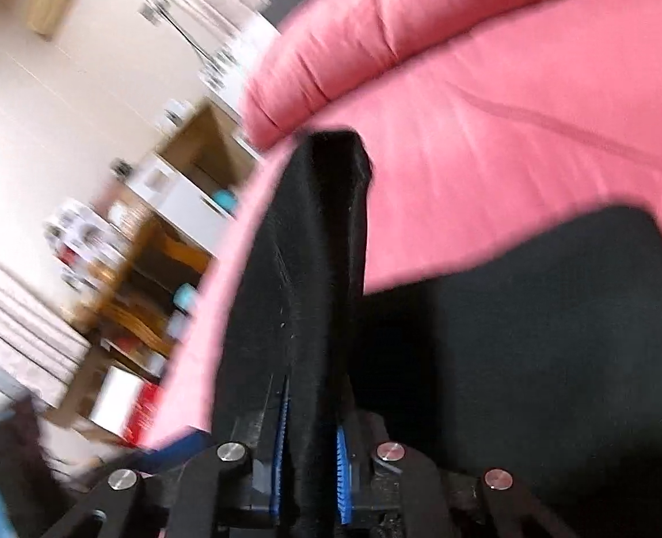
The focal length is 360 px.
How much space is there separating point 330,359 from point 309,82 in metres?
0.67

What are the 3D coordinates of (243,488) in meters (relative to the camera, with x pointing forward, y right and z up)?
(0.065, -0.019, -0.048)

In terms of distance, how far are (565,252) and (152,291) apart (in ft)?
5.92

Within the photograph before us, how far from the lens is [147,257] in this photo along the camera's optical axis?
1.56 meters

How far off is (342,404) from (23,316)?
5.141 ft

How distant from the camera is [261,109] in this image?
0.70 metres

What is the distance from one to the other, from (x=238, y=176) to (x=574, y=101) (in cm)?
236.7

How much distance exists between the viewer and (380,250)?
0.991 ft

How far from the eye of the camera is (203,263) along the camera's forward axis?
1554mm

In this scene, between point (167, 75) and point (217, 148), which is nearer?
point (167, 75)

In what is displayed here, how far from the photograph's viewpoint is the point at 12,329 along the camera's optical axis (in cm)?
98.7

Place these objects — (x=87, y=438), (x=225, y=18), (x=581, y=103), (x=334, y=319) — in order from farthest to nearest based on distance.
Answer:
1. (x=225, y=18)
2. (x=87, y=438)
3. (x=581, y=103)
4. (x=334, y=319)

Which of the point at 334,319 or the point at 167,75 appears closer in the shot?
the point at 334,319

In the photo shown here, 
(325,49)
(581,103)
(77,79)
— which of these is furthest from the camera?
(77,79)

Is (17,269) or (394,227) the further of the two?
(17,269)

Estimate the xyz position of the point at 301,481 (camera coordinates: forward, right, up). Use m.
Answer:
(0.084, -0.007, -0.058)

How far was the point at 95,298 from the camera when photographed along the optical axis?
1.19 m

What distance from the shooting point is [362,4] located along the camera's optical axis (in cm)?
52.2

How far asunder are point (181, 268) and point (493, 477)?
1673 mm

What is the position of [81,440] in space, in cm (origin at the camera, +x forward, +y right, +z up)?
(116.9, -112.5, -76.9)

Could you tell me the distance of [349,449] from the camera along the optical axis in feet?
0.26

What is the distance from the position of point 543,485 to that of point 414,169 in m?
0.30

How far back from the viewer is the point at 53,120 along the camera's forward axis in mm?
1552
